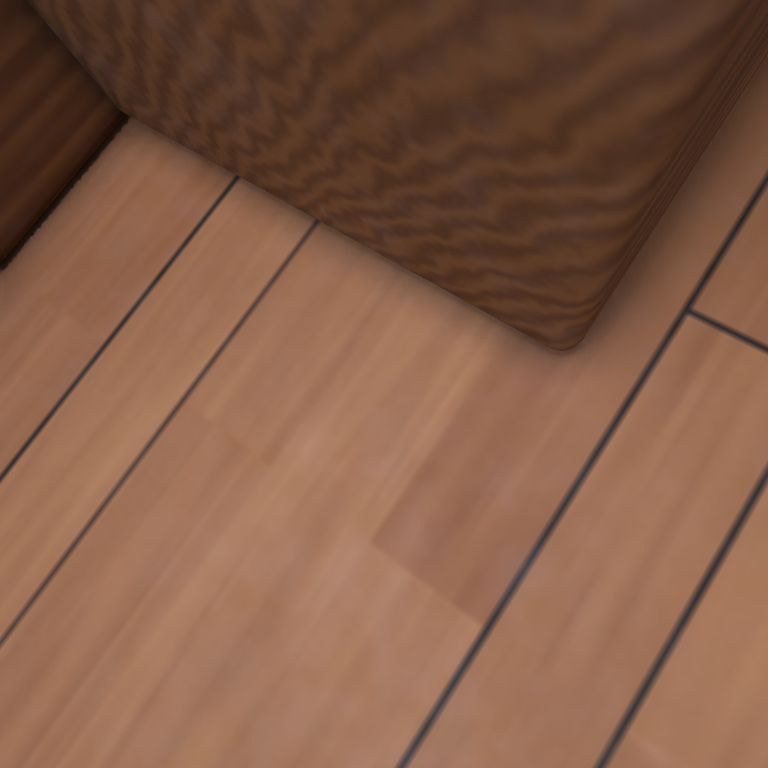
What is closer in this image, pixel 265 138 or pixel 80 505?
pixel 265 138

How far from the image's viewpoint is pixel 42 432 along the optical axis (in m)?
0.58

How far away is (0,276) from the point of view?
647 mm

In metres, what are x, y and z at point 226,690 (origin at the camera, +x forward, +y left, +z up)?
(0.475, 0.137, -0.266)

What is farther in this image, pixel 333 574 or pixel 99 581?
pixel 99 581

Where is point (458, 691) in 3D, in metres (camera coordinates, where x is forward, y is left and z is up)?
(0.443, -0.060, -0.249)

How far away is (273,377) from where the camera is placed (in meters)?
0.55

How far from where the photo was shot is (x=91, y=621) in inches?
20.19

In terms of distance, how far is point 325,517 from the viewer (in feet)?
1.64

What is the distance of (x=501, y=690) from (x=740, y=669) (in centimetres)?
18.0

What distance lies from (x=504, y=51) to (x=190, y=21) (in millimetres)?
252

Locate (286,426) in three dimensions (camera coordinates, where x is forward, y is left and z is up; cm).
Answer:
(53.2, 9.5, -4.1)

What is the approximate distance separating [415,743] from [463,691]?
0.06 metres

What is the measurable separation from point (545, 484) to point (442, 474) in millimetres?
90

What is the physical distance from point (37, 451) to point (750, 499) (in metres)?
0.67

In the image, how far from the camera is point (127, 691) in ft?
1.61

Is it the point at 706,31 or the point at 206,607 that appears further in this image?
the point at 206,607

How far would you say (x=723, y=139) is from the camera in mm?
534

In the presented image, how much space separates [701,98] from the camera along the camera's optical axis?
0.23 m

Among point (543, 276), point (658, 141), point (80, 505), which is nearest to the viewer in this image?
point (658, 141)

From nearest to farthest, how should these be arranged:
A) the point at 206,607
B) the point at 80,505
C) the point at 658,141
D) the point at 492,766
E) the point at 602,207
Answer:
the point at 658,141, the point at 602,207, the point at 492,766, the point at 206,607, the point at 80,505

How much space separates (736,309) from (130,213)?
0.64 meters

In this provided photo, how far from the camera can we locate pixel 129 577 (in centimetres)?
51.8
